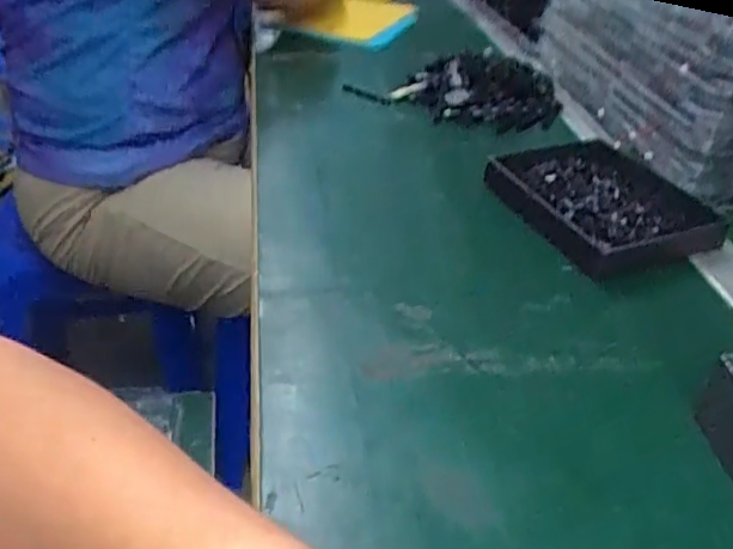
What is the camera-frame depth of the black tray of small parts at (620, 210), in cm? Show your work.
Opposite edges: (484, 170), (726, 236)
Actual size parallel to the image plane ≈ 19.0 cm
Size in the image = √((726 - 484)² + (236 - 170)²) = 251 px
Focal length ≈ 680 px
Distance from the camera = focal length × actual size / size in the image = 680 × 19.0 / 251 = 51.5 cm
